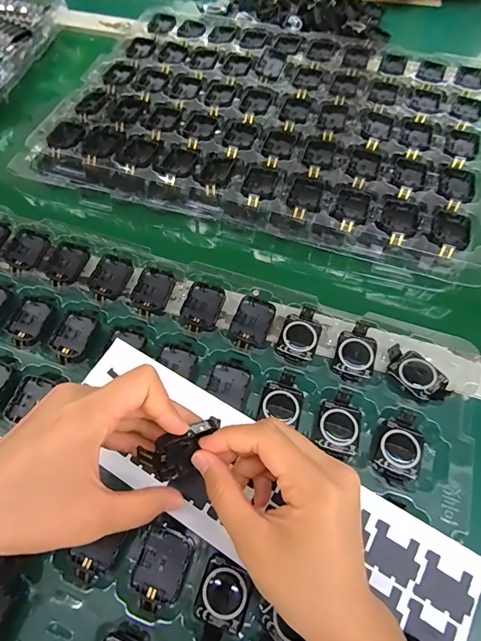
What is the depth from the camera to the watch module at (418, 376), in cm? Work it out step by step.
Edges: (388, 350), (444, 398)
Actual size parallel to the image plane ≈ 6.0 cm
Apparent size = √((444 - 388)² + (398 - 350)²) = 74 px
Focal length ≈ 390 px
Distance from the camera = focal length × actual size / apparent size = 390 × 6.0 / 74 = 31.6 cm
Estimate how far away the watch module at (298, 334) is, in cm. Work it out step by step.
Edges: (310, 307), (290, 361)
Actual size parallel to the image plane ≈ 5.0 cm
Apparent size = √((310 - 290)² + (361 - 307)²) = 58 px
Distance from the camera = focal length × actual size / apparent size = 390 × 5.0 / 58 = 33.6 cm
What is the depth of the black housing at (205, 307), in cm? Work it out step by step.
Edges: (210, 285), (193, 332)
Actual size parallel to the image plane ≈ 4.5 cm
Apparent size = √((210 - 193)² + (332 - 285)²) = 50 px
Distance from the camera = focal length × actual size / apparent size = 390 × 4.5 / 50 = 35.1 cm
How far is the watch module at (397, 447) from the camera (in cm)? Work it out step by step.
Edges: (403, 409), (394, 485)
Actual size parallel to the image plane ≈ 5.8 cm
Apparent size = √((403 - 394)² + (485 - 409)²) = 77 px
Distance from the camera = focal length × actual size / apparent size = 390 × 5.8 / 77 = 29.4 cm
